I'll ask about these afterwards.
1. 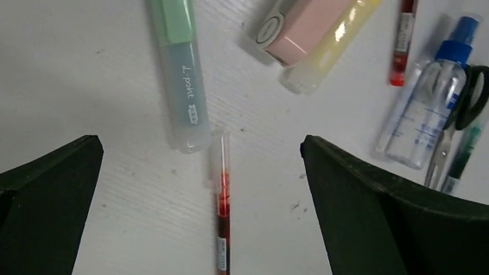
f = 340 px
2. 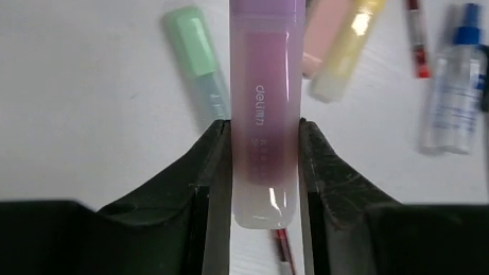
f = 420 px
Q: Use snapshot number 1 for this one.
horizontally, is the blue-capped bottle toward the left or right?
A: right
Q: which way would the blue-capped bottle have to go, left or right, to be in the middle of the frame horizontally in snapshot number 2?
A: left
